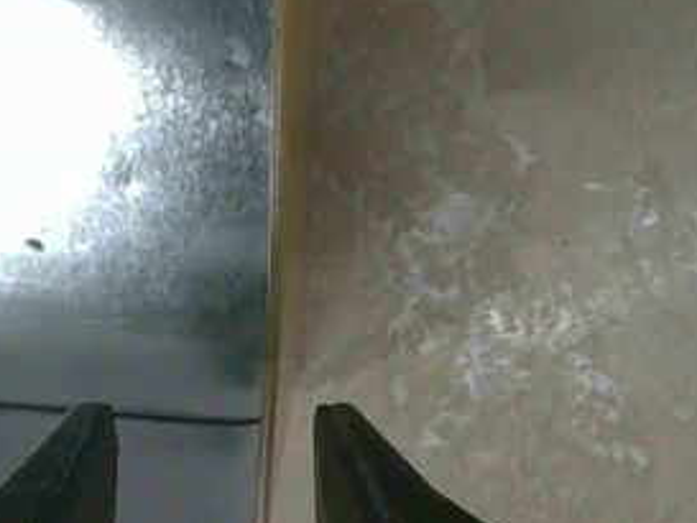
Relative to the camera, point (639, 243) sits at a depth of 19.6 centimetres.
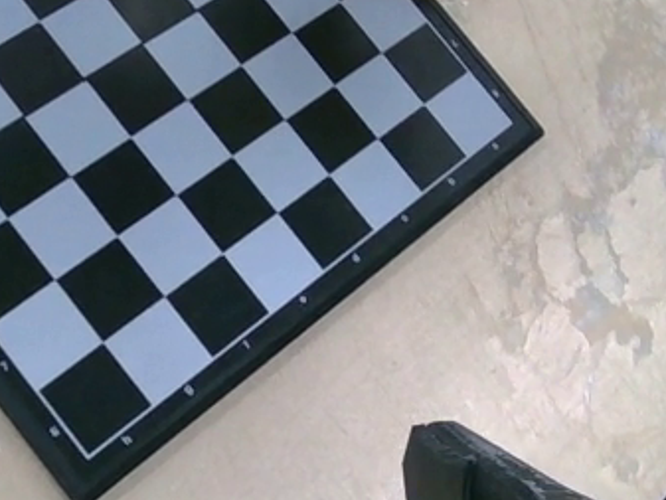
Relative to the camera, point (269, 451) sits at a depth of 35.5 centimetres.
